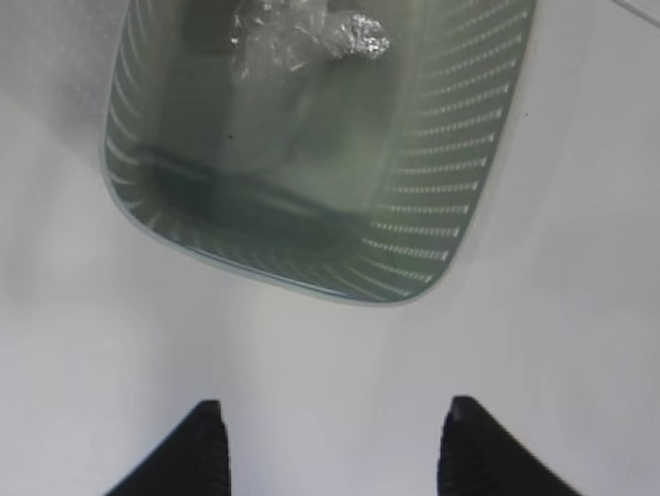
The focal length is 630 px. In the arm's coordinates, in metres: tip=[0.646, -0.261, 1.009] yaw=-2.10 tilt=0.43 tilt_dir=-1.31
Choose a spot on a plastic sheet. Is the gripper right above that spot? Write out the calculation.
Plastic sheet: pixel (297, 37)
Spot straight below the gripper: (196, 283)
Offset right in the image ≈ 0.048 m
Offset up in the image ≈ 0.118 m
Image right, in the arm's axes = (cos(yaw), sin(yaw)) = (cos(-2.10), sin(-2.10)) = (-0.505, -0.863)
Image up, in the arm's axes = (-sin(yaw), cos(yaw)) = (0.863, -0.505)
Move = offset right × image right + offset up × image up = 0.048 × (-0.505, -0.863) + 0.118 × (0.863, -0.505) = (0.078, -0.101) m
Goal = tip + move = (0.646, -0.261) + (0.078, -0.101) = (0.724, -0.362) m
Length of the move = √(0.078² + (-0.101)²) = 0.128 m
Lined up (within 0.02 m)? 0.128 ≥ 0.02, so no
